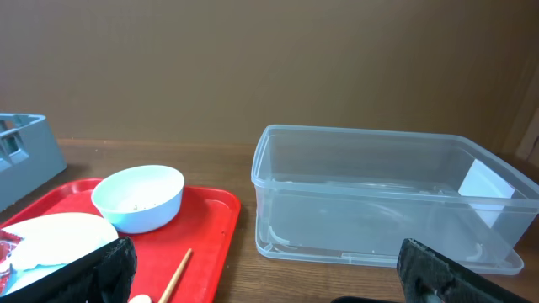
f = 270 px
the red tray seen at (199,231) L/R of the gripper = Left
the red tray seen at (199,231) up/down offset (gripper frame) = Down by 7.1 in
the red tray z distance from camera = 14.4 in
